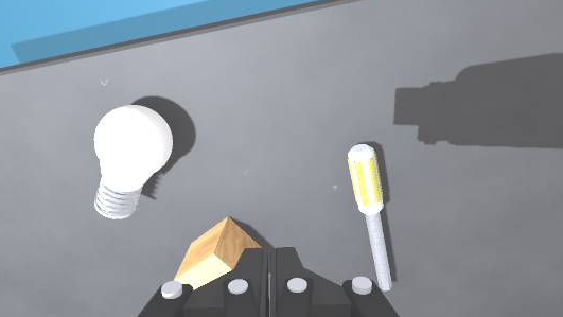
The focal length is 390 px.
The z-distance from the camera to the block at column 214, row 253 is 9.8 inches.
The distance from the camera to the spot at column 510, row 34 is 8.1 inches.
In the depth comparison of the spot at column 23, row 52 and the screwdriver at column 370, row 205, the closer one is the screwdriver at column 370, row 205.
The bulb at column 128, row 156 and the screwdriver at column 370, row 205 are 5.8 inches apart.
From the lens, the spot at column 60, row 231 is about 12.2 inches away.
Given the bulb at column 128, row 156 and the spot at column 15, row 192, the farther one from the lens is the spot at column 15, row 192.
